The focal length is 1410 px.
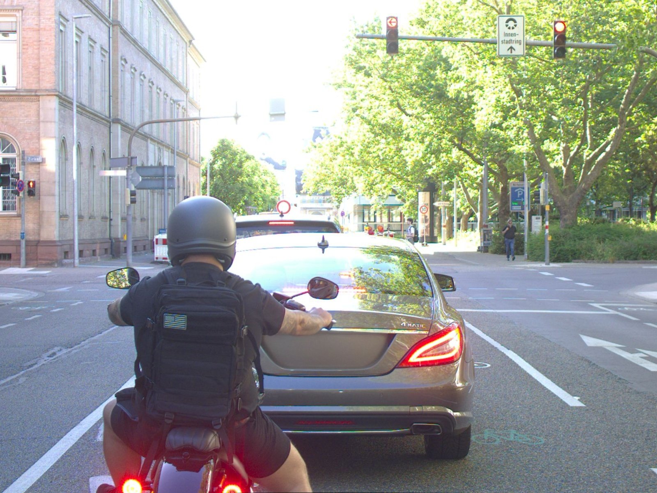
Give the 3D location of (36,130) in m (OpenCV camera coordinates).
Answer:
(-10.02, -3.97, 48.32)

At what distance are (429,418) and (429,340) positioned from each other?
0.44 metres

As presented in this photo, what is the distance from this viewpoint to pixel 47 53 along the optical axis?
48323mm

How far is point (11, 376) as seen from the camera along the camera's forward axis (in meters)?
14.4

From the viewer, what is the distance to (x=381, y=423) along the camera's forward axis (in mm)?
7821

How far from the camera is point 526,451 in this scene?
9.49 m

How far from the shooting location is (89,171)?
4876 cm

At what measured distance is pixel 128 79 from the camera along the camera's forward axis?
6065 centimetres

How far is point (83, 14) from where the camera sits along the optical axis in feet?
169

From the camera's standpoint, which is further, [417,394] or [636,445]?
[636,445]

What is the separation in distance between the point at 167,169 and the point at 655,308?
134 ft

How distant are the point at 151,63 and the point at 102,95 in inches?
510

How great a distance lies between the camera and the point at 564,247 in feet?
182

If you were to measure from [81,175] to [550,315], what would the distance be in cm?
3039

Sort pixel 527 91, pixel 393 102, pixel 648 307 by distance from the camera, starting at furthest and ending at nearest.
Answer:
1. pixel 393 102
2. pixel 527 91
3. pixel 648 307

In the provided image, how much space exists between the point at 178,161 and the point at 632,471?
229 feet

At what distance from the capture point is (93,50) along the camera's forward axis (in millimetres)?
53823

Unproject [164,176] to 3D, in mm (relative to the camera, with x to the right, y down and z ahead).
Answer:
(-7522, -3173, 64745)

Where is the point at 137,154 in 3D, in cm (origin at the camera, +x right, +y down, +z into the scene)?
(-853, -408, 6292)

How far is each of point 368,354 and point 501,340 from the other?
10.5 meters

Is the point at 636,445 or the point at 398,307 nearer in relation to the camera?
the point at 398,307

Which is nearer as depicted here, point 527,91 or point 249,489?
point 249,489

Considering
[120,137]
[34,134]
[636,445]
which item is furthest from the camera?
[120,137]
